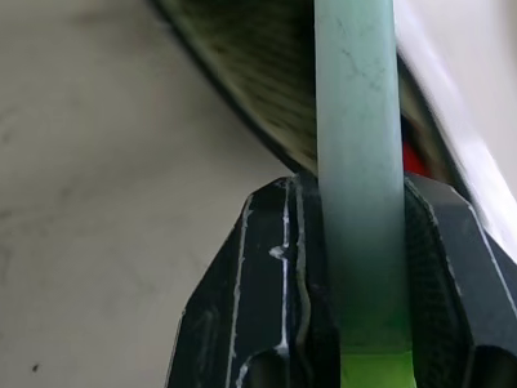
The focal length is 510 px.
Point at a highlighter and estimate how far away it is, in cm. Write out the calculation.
Location: (355, 141)
Edge pixels: (318, 189), (403, 182)
Apparent span = √((403 - 318)² + (189 - 182)²) = 85 px
Physical span ≈ 1.4 cm
Distance from the camera = focal length × physical span / apparent span = 510 × 1.4 / 85 = 8.4 cm
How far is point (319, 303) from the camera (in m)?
0.062
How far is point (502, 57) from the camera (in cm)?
29.7
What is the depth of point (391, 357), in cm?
7.8
